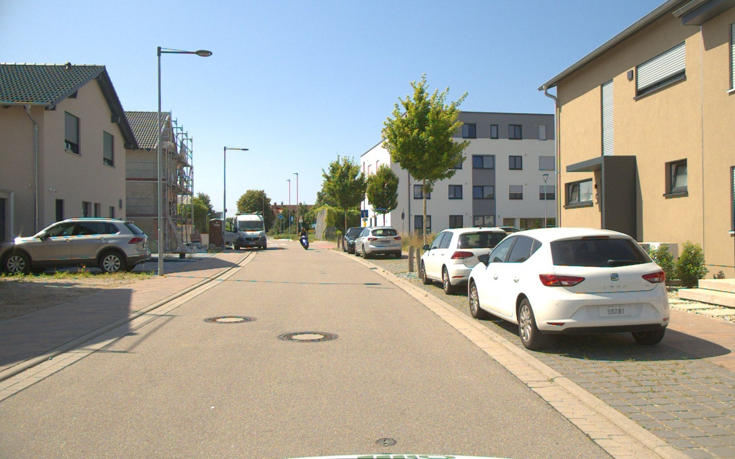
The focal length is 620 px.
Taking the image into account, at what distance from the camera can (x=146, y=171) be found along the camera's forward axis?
3721 centimetres

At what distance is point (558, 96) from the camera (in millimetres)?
22445

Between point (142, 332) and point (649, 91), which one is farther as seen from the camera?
point (649, 91)

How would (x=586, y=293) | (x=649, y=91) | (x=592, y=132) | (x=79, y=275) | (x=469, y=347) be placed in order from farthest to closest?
(x=592, y=132)
(x=79, y=275)
(x=649, y=91)
(x=469, y=347)
(x=586, y=293)

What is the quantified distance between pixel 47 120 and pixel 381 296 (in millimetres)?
14240

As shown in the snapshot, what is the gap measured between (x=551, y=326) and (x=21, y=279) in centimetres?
1455

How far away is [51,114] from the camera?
21.3 meters

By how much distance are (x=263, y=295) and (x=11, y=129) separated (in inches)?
502

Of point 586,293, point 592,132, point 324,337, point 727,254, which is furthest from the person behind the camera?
point 592,132

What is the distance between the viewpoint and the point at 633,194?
55.6 ft

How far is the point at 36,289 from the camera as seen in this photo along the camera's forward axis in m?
13.5

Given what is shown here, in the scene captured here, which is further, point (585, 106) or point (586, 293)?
point (585, 106)

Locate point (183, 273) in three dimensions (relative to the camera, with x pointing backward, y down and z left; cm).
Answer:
(-1964, 144, 602)

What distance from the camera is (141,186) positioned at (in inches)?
1462

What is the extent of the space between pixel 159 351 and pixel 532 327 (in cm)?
456

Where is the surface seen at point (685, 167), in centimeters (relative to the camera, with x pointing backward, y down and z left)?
(-1533, -138, -773)

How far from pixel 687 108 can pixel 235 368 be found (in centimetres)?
1266

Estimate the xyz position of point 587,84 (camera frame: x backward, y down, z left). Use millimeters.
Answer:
(-20061, -4370, -6942)

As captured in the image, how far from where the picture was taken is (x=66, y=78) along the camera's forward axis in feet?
75.3

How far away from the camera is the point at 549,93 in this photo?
73.0ft

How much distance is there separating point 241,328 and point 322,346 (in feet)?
6.35

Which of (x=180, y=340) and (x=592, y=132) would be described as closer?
(x=180, y=340)

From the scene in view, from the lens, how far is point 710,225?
45.3 feet
